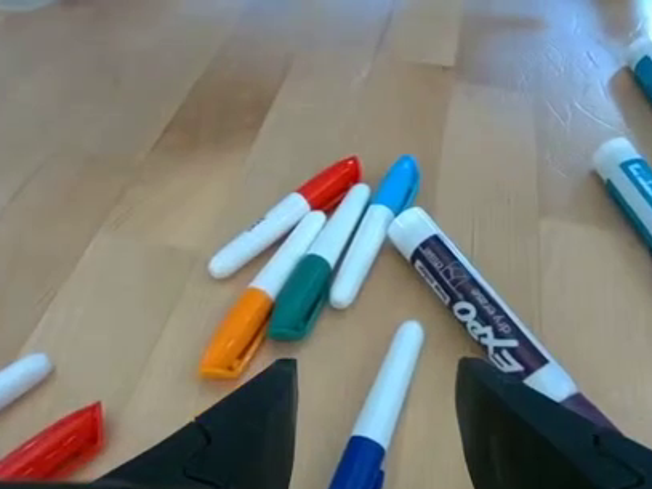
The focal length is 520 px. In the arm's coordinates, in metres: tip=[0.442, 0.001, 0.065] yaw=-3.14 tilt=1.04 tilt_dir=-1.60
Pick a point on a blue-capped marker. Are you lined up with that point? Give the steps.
Blue-capped marker: pixel (366, 424)
Spot straight below the gripper: (342, 481)
Gap right in the image ≈ 0.008 m
Gap up in the image ≈ 0.019 m
Image right, in the arm's axes = (cos(yaw), sin(yaw)) = (cos(-3.14), sin(-3.14)) = (-1.000, -0.002)
Image up, in the arm's axes = (-sin(yaw), cos(yaw)) = (0.002, -1.000)
Move = gap right * image right + gap up * image up = 0.008 * (-1.000, -0.002) + 0.019 * (0.002, -1.000) = (-0.008, -0.019) m
Target = tip + move = (0.442, 0.001) + (-0.008, -0.019) = (0.434, -0.018) m
Length of the move = sqrt((-0.008)^2 + (-0.019)^2) = 0.021 m
Lined up (within 0.02 m)? 0.021 >= 0.02, so no
